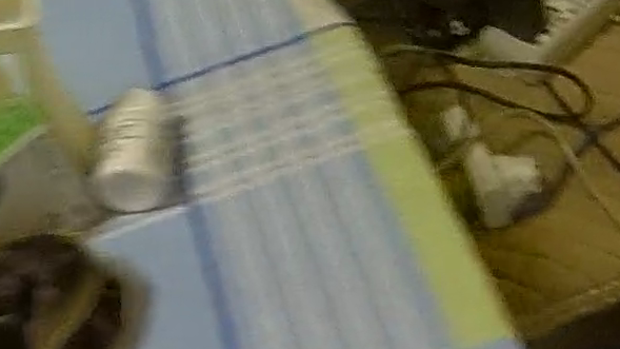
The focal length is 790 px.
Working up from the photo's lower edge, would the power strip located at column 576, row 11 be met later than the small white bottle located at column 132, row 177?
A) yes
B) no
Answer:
A) yes
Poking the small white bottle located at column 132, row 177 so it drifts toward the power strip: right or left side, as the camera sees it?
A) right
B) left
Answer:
B) left
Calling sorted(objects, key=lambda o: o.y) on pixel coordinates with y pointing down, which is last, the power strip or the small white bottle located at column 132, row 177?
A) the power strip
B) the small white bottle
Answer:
B) the small white bottle
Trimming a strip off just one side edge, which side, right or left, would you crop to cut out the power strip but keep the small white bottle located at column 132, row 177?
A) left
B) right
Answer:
B) right
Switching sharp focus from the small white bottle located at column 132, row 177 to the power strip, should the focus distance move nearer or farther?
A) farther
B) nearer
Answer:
A) farther
